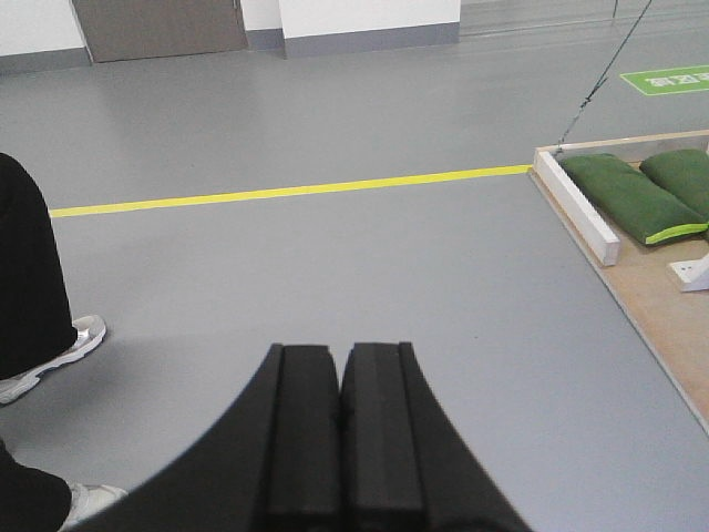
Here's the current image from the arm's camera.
Distance from point <423, 395> to point <543, 192>? Answer in cm. Roughly is fine. Spell it out.
Answer:
One hundred seventy-five centimetres.
